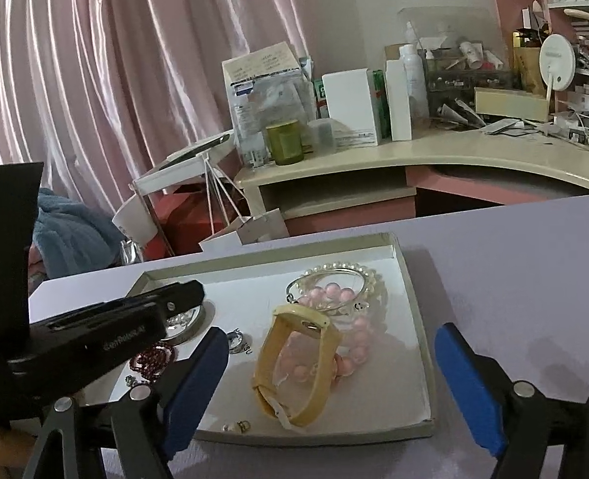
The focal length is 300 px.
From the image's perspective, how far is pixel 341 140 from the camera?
27.39 inches

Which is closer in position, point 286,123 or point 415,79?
point 286,123

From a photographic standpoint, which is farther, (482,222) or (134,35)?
(134,35)

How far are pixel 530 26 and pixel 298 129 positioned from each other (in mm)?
945

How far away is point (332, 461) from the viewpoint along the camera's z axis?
0.14m

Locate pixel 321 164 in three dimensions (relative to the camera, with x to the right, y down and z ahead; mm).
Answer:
(56, -160, 637)

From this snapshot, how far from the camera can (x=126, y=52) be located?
0.79 meters

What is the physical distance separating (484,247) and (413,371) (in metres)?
0.16

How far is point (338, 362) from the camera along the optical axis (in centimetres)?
18.6

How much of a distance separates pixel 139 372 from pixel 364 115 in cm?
65.3

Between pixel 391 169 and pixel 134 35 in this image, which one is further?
pixel 134 35

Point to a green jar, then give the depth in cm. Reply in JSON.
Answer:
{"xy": [285, 142], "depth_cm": 66.3}

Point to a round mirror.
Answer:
[556,62]

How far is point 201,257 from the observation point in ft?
1.30

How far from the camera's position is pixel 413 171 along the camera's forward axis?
0.63m

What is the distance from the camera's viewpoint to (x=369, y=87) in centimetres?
61.1

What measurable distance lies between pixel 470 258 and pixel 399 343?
0.397 feet

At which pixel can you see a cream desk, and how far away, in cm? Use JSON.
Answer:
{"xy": [456, 149], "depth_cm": 55.8}

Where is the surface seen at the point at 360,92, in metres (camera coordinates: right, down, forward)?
(0.141, -0.336, 0.621)

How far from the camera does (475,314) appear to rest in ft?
0.65
